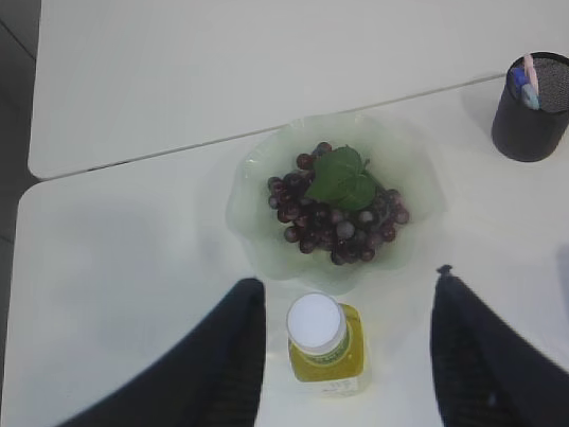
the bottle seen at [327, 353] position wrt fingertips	1.1 centimeters to the left; 16.8 centimeters down; 19.1 centimeters forward
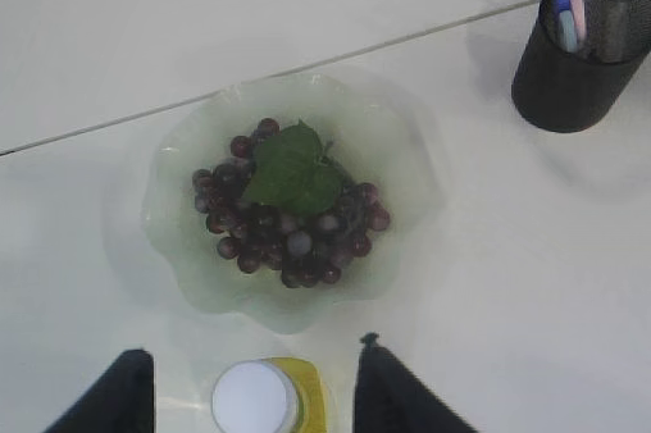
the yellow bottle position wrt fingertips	1.0 centimeters to the right; 11.2 centimeters down; 15.0 centimeters forward
